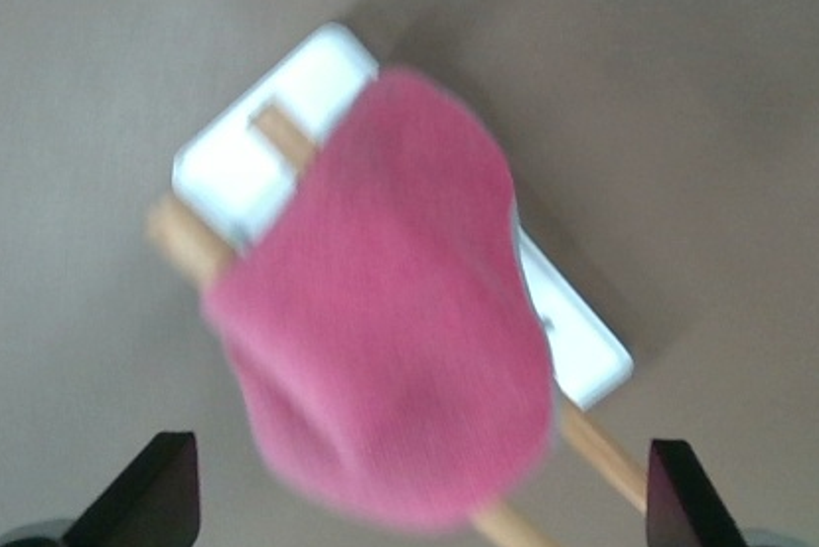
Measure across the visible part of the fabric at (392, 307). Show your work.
Real span ≈ 11.6 cm
Edge pixels: (278, 219), (549, 430)
Apparent span = √((549 - 278)² + (430 - 219)²) = 343 px
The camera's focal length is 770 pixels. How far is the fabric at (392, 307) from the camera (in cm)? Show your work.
Distance = focal length × real span / apparent span = 770 × 11.6 / 343 = 26.0 cm
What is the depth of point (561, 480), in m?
0.441
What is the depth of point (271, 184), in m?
0.353
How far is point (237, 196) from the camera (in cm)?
35.1
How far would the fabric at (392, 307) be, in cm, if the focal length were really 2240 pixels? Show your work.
Distance = focal length × real span / apparent span = 2240 × 11.6 / 343 = 75.8 cm
